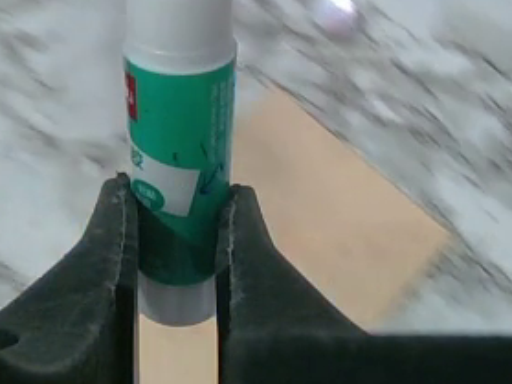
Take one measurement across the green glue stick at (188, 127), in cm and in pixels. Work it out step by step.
Actual size ~ 1.8 cm
Endpoints: (129, 127), (232, 127)
Size in the image = 232 - 129 = 103 px
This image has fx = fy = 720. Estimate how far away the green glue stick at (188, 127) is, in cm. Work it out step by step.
Depth = focal length * actual size / size in the image = 720 * 1.8 / 103 = 12.6 cm
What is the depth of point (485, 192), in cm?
32.4
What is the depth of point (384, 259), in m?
0.333
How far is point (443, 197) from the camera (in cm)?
32.9
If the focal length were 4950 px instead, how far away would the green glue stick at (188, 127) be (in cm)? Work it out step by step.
Depth = focal length * actual size / size in the image = 4950 * 1.8 / 103 = 86.5 cm
